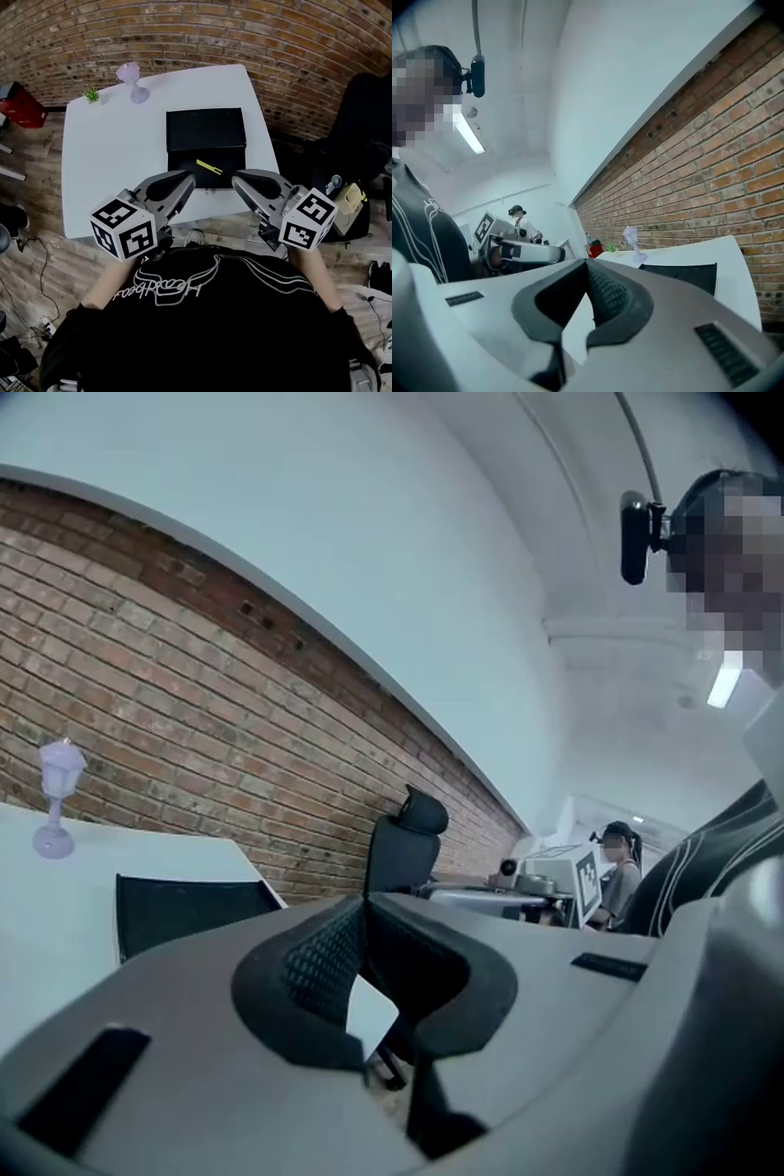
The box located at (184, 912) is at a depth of 20.2 centimetres.
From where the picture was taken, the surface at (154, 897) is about 18.4 centimetres away.
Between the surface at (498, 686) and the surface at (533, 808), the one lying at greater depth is the surface at (533, 808).
